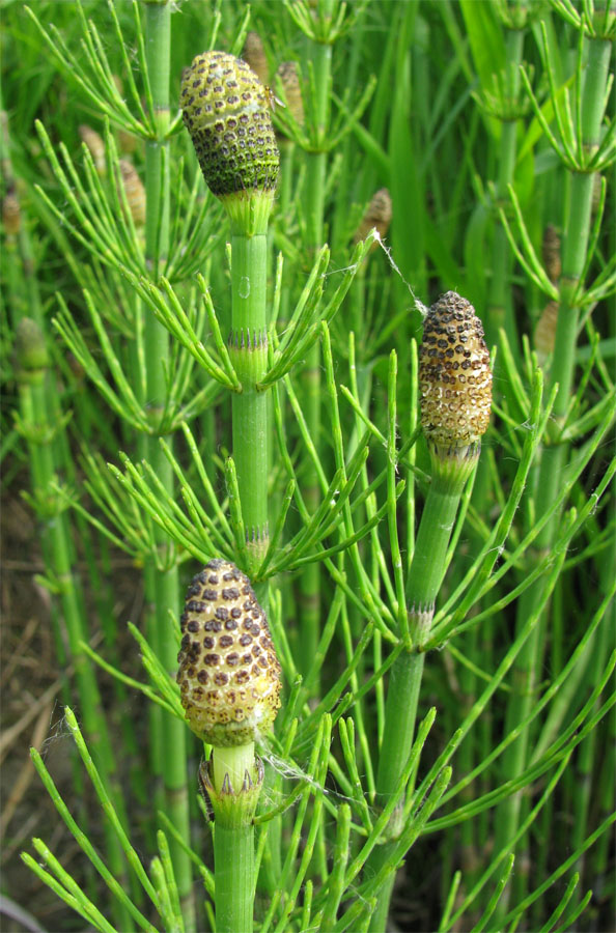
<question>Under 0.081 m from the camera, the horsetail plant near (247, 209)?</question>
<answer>nope</answer>
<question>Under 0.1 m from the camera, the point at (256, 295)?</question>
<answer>nope</answer>
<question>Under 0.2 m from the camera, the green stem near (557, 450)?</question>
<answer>nope</answer>
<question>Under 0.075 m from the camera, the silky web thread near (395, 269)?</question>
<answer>nope</answer>
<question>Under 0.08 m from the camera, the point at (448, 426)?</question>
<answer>nope</answer>
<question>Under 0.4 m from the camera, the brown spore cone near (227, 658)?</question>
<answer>yep</answer>
